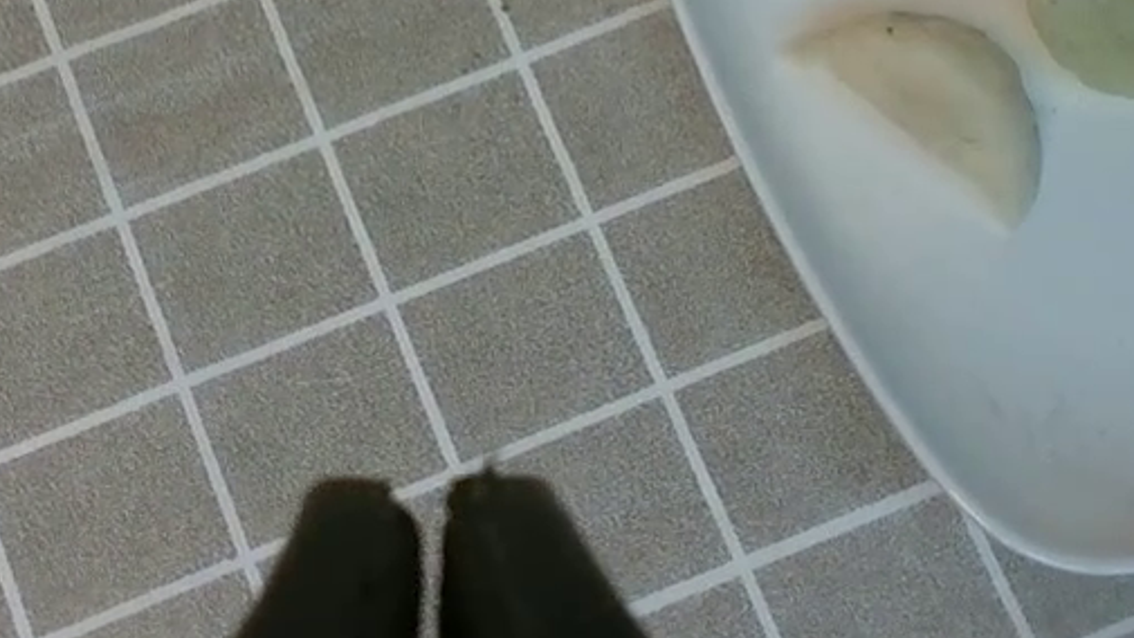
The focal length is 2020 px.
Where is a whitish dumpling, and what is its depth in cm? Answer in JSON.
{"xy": [928, 70], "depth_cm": 42.6}
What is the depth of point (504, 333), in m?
0.431
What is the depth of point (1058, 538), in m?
0.399
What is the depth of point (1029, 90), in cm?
43.3
